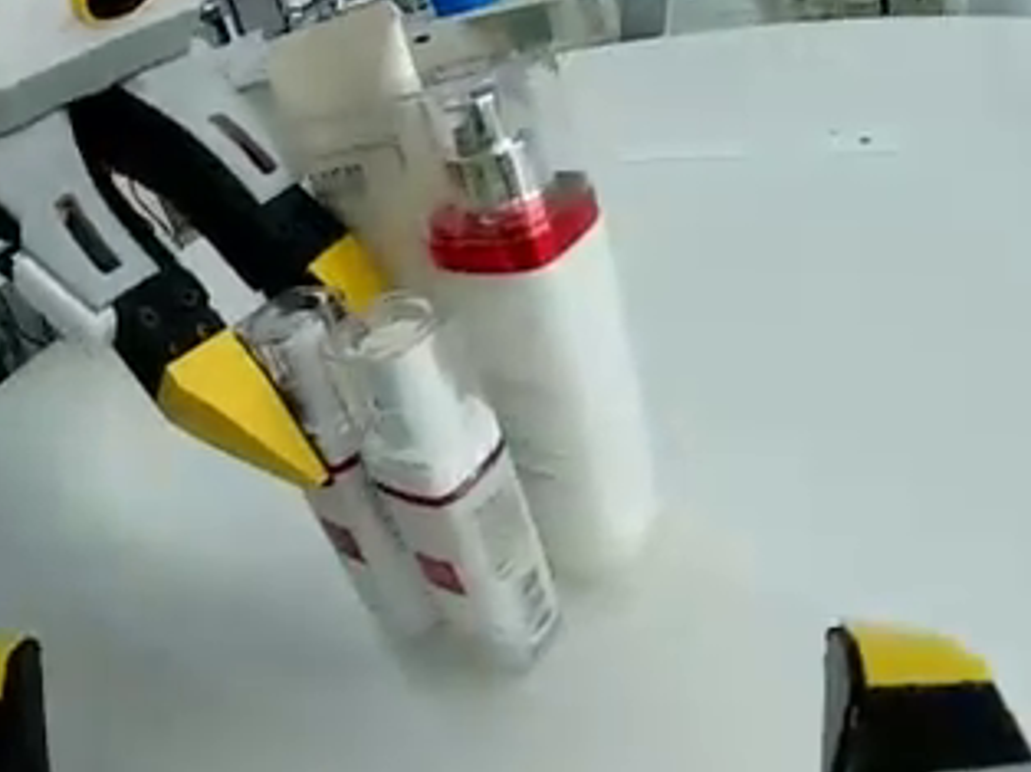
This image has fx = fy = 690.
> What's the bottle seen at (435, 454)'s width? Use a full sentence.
The real-world width of the bottle seen at (435, 454) is close to 3.2 centimetres.
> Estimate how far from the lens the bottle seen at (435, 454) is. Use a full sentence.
From where the picture was taken, the bottle seen at (435, 454) is about 15.4 centimetres away.
